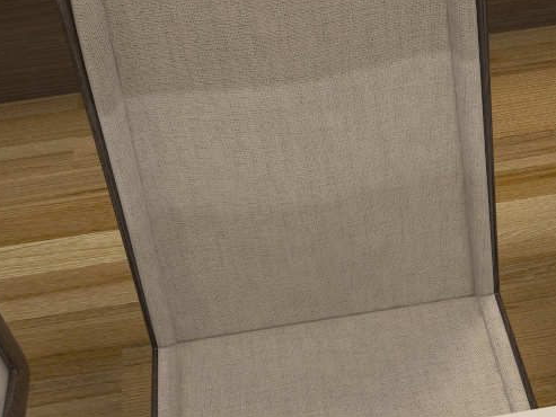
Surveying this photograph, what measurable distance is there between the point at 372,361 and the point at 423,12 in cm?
39

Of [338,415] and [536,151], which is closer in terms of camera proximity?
[338,415]

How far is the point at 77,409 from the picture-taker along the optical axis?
165 centimetres

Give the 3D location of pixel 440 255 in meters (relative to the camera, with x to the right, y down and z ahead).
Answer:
(0.18, 0.05, 1.09)

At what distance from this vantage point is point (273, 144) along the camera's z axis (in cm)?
96

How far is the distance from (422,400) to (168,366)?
0.28 meters

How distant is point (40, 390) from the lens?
1693 millimetres

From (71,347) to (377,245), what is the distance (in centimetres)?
85

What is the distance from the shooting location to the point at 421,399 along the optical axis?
3.39 feet

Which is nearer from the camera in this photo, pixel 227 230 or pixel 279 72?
pixel 279 72

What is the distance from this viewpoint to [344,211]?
1.02 metres

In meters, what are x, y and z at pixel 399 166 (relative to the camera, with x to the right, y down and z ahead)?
(0.12, -0.04, 1.00)

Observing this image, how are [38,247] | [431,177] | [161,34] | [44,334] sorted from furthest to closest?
[38,247], [44,334], [431,177], [161,34]

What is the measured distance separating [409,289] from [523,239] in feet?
2.39

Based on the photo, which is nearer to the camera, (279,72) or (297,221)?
(279,72)

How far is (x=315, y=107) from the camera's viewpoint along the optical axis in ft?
3.09

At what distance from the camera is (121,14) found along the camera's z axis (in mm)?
883

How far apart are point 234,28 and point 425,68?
0.18m

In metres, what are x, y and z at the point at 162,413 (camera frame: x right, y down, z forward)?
(-0.12, 0.21, 1.06)

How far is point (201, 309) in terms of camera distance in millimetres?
1111

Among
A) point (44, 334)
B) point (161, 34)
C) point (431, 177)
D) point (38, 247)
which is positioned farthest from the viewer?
point (38, 247)

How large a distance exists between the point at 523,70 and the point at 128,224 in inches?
52.2

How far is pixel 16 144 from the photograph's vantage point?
2147mm
